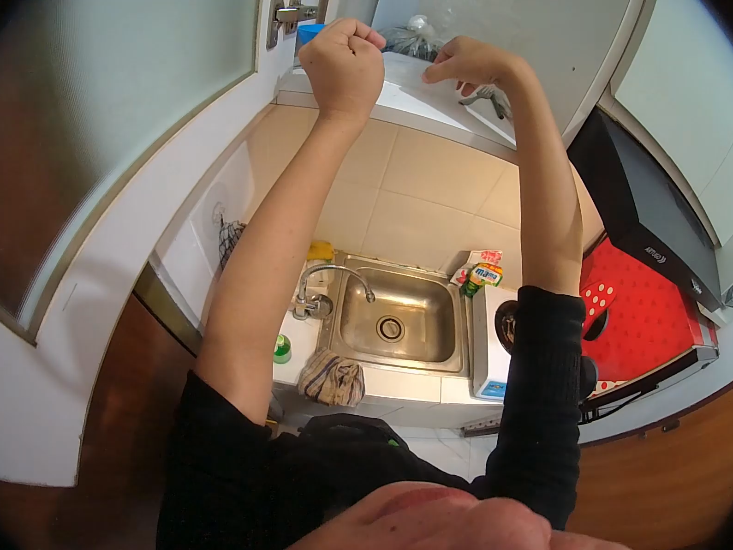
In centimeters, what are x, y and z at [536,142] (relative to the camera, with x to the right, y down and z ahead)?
(16.9, -13.2, 22.2)

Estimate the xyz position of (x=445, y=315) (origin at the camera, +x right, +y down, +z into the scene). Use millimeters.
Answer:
(289, 147, 1012)

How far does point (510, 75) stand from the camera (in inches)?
8.02

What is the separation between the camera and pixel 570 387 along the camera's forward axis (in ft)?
0.64

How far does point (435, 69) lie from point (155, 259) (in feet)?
1.13

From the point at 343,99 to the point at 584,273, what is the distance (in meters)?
1.06

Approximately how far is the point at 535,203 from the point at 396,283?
831 mm

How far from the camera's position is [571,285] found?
0.24 metres

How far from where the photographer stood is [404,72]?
0.31 m

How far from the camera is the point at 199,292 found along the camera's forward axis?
275 millimetres

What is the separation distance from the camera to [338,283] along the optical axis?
0.93m

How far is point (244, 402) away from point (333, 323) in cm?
66.1

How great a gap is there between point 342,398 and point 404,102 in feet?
2.25

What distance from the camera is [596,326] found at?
737mm

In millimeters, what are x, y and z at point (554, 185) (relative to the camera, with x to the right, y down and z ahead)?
(186, -89, 226)

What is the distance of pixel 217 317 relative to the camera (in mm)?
229

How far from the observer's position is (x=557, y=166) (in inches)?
8.63
